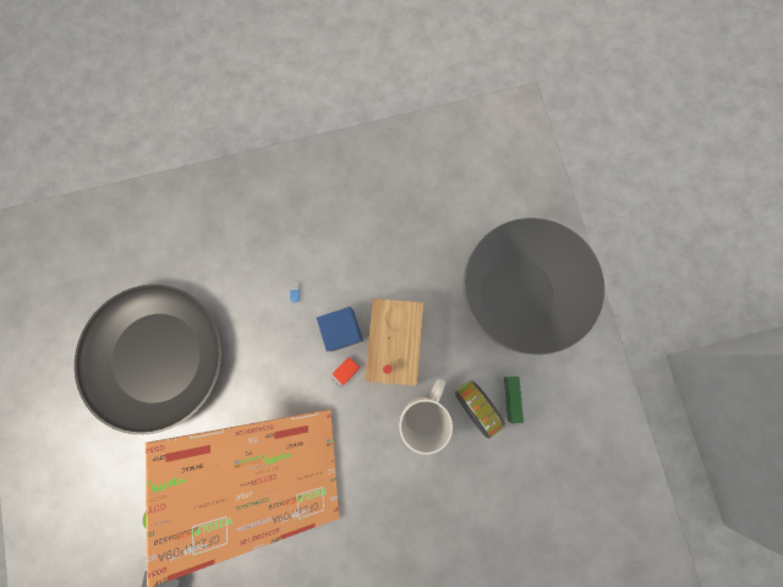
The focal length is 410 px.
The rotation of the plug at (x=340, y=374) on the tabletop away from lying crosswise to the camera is 47 deg.
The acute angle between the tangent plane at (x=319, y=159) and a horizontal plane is 0 deg.
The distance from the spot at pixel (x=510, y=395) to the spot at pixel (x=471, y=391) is 83 mm.
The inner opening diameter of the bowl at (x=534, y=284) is 202 mm.
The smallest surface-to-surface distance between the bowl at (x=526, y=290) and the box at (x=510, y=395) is 49 mm.
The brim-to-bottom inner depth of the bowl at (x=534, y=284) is 89 mm.
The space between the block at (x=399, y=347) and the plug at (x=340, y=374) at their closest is 13 mm.
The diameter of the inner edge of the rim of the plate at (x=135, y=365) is 235 mm.
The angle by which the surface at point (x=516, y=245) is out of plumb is 38 deg.
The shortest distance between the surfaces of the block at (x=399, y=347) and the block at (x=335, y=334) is 12 mm.
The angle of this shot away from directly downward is 9 deg.
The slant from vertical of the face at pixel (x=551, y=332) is 37 deg.
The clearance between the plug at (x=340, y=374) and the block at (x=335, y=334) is 17 mm.
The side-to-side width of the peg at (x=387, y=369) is 13 mm.
